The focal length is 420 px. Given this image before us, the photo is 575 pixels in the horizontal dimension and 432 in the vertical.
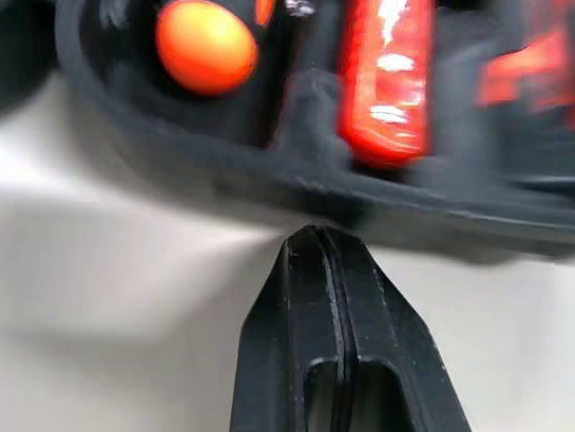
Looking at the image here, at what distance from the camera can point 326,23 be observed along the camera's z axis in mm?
106

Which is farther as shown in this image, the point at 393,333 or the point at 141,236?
the point at 141,236

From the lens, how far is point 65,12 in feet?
0.244

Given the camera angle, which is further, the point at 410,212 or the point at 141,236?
the point at 141,236

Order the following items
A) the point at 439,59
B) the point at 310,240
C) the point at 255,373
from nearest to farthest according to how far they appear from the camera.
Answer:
the point at 255,373 < the point at 310,240 < the point at 439,59

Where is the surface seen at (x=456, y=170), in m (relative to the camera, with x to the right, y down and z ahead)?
(0.038, -0.010, 0.094)

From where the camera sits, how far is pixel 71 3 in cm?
7.5

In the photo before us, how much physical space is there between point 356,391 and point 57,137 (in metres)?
0.084

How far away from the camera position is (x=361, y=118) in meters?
0.089

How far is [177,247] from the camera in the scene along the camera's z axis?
3.76 inches

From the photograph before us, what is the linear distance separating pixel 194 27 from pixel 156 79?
15 millimetres

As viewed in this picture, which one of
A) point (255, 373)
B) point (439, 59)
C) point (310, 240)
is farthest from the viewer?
point (439, 59)

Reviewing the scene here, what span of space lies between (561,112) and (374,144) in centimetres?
5.2

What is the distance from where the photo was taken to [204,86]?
0.094 meters

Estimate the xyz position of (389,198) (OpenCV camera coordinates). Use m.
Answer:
(0.017, -0.003, 0.071)

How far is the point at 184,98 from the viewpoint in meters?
0.097

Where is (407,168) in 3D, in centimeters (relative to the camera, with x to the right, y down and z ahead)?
(2.6, -1.0, 9.2)

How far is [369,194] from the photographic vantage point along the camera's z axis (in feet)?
0.235

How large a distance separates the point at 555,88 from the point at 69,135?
0.119 metres

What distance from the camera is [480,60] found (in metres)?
0.106

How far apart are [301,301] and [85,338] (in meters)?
0.050

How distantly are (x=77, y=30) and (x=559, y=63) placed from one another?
4.44 inches

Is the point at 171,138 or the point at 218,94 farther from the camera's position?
the point at 218,94
